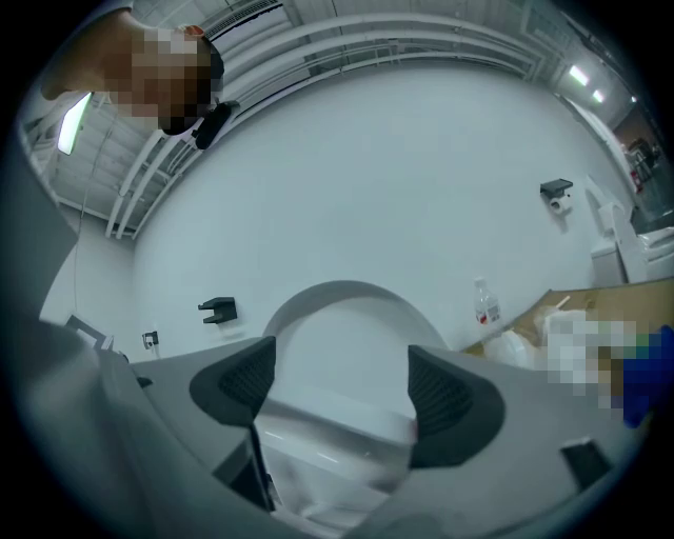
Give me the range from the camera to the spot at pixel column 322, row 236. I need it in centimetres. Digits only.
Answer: 58.0
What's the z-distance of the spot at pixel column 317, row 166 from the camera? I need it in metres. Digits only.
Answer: 0.654
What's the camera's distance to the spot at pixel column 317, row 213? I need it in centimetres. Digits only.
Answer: 60.4
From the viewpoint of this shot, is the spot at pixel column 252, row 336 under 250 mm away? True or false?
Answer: False.
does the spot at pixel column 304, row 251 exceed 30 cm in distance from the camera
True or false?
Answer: True.
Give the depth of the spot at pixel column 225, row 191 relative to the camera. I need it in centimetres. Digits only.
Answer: 78.6
